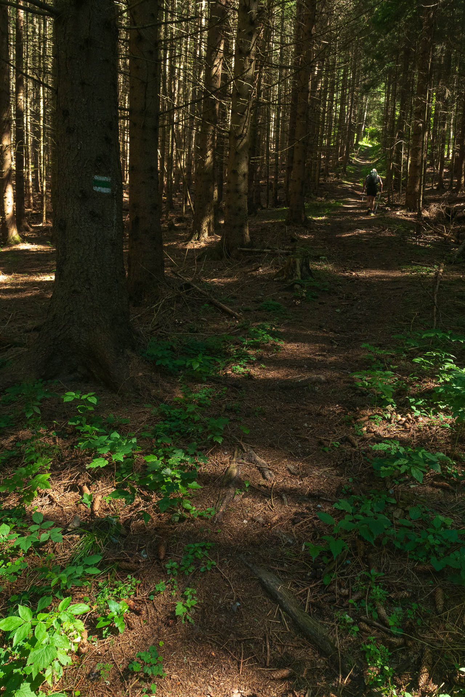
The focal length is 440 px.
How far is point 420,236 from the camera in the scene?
11859mm

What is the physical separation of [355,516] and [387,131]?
26.0 meters

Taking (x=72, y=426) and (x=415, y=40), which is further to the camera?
(x=415, y=40)

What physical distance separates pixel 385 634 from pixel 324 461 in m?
1.45

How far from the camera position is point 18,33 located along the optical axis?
47.7 ft

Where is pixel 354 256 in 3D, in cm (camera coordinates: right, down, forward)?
(289, -217, 1054)

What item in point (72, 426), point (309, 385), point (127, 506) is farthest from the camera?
point (309, 385)

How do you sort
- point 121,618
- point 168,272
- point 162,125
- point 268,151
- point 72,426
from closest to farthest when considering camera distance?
point 121,618
point 72,426
point 162,125
point 168,272
point 268,151

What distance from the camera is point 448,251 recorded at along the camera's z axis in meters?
10.4

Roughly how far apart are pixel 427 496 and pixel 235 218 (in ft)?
24.9

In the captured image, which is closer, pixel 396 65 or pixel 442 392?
pixel 442 392

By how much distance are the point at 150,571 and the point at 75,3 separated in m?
4.61

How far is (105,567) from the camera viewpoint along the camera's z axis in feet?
8.98

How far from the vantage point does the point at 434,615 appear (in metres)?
2.46

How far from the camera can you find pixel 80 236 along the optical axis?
13.6ft

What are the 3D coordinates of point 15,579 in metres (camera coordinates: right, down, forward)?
(-1.23, 1.31, 2.52)

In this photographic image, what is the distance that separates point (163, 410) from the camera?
162 inches

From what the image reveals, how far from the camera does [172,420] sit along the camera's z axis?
409 cm

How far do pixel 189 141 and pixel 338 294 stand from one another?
1631 cm

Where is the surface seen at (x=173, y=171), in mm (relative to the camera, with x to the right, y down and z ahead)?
(-3241, -9782, 24562)

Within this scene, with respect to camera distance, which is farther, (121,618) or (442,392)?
(442,392)

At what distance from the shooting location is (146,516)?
2.88 m

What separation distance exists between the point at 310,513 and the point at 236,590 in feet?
2.65
